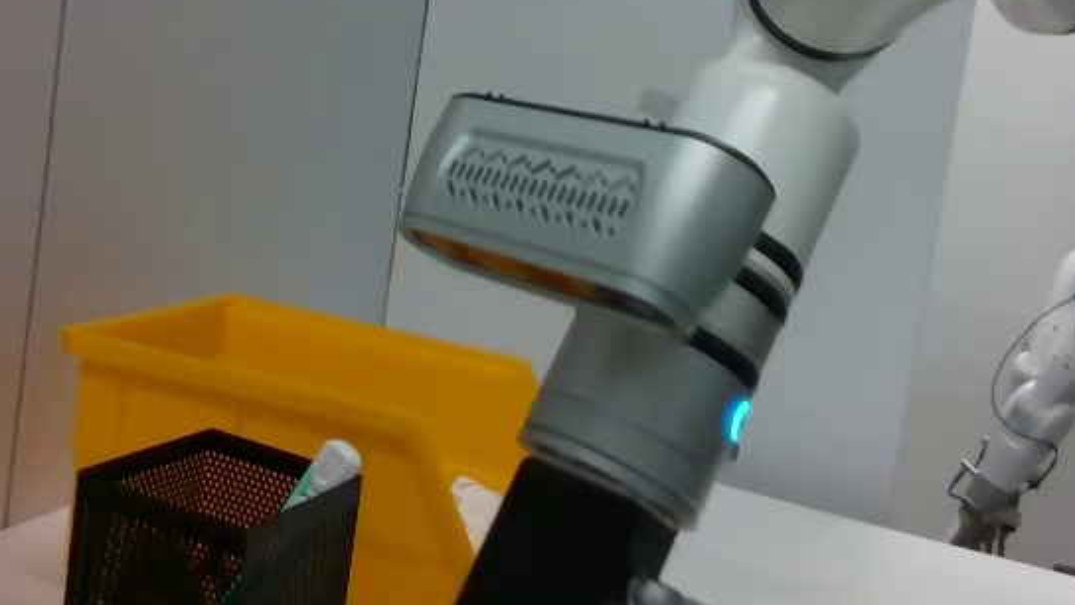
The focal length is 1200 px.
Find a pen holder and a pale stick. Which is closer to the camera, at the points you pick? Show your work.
Pen holder: at (174, 556), depth ≈ 39.0 cm
Pale stick: at (323, 467), depth ≈ 43.4 cm
Comparison: 39.0 < 43.4
Closer to the camera: pen holder
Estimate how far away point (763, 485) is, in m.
0.887
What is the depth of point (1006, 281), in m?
2.405
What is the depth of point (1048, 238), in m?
2.379
